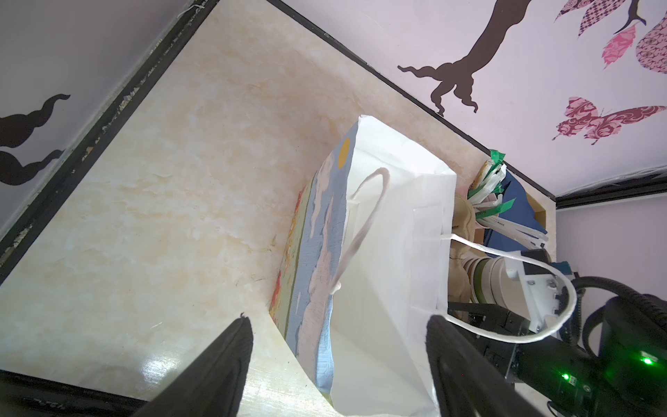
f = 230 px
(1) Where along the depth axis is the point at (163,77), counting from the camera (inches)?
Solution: around 16.1 inches
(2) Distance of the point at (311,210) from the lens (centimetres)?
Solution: around 29.5 centimetres
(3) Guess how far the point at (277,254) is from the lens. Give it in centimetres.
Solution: around 42.0 centimetres
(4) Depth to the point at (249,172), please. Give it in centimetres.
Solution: around 43.1 centimetres
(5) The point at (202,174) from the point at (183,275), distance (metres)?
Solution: around 0.156 metres
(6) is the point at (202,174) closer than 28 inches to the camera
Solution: yep
